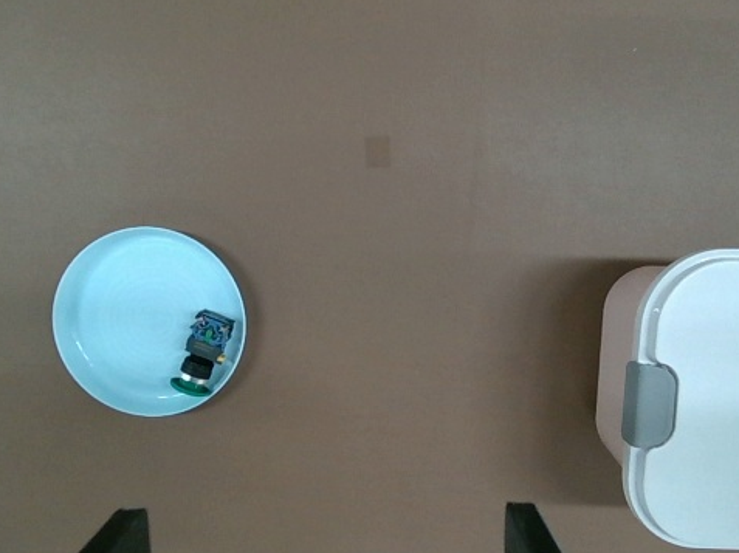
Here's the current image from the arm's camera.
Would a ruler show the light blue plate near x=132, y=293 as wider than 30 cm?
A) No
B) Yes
A
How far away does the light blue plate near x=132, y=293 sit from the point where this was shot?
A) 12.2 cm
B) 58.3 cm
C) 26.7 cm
B
